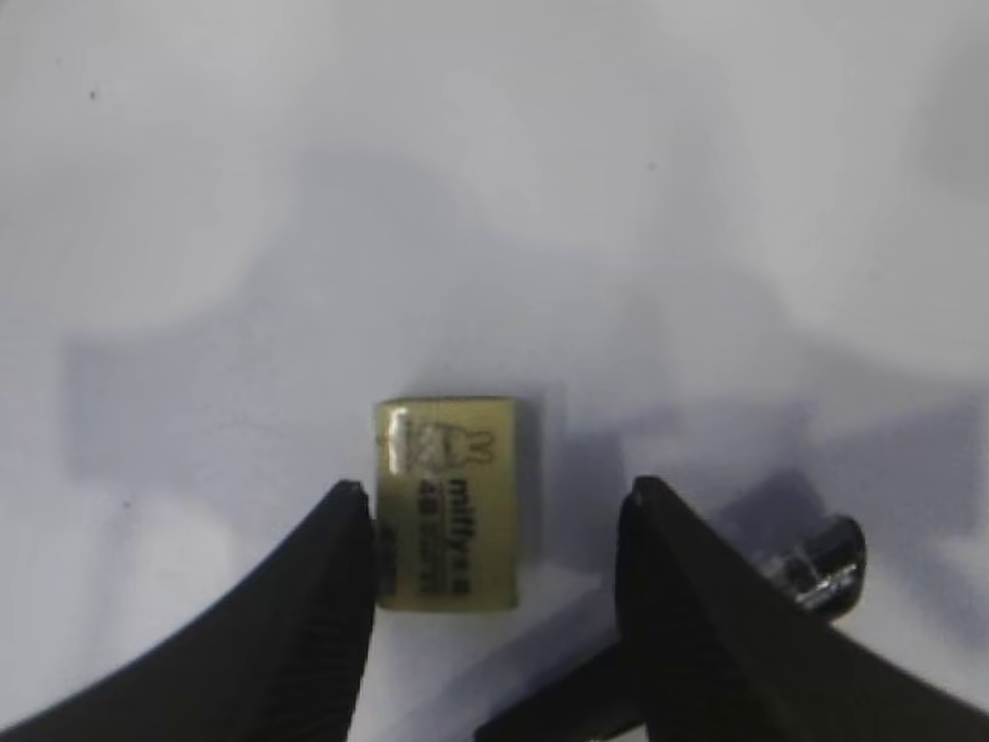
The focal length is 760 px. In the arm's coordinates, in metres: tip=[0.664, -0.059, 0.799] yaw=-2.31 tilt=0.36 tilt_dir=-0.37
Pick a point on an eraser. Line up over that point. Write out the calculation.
Eraser: at (448, 503)
Going straight down, the gripper lands at: (489, 500)
Offset right in the image ≈ -0.005 m
Offset up in the image ≈ 0.002 m
Image right, in the arm's axes = (cos(yaw), sin(yaw)) = (cos(-2.31), sin(-2.31)) = (-0.674, -0.739)
Image up, in the arm's axes = (-sin(yaw), cos(yaw)) = (0.739, -0.674)
Move = offset right × image right + offset up × image up = -0.005 × (-0.674, -0.739) + 0.002 × (0.739, -0.674) = (0.005, 0.002) m
New position = tip + move = (0.664, -0.059) + (0.005, 0.002) = (0.669, -0.057) m
Distance to move = √(0.005² + 0.002²) = 0.005 m
Lined up before the move (within 0.02 m)? 0.005 < 0.02, so yes
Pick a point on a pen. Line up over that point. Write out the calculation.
Pen: at (812, 555)
Going straight down, the gripper lands at: (489, 500)
Offset right in the image ≈ 0.049 m
Offset up in the image ≈ -0.006 m
Image right, in the arm's axes = (cos(yaw), sin(yaw)) = (cos(-2.31), sin(-2.31)) = (-0.674, -0.739)
Image up, in the arm's axes = (-sin(yaw), cos(yaw)) = (0.739, -0.674)
Move = offset right × image right + offset up × image up = 0.049 × (-0.674, -0.739) + (-0.006) × (0.739, -0.674) = (-0.037, -0.032) m
New position = tip + move = (0.664, -0.059) + (-0.037, -0.032) = (0.627, -0.091) m
Distance to move = √((-0.037)² + (-0.032)²) = 0.049 m
Lined up before the move (within 0.02 m)? 0.049 ≥ 0.02, so no
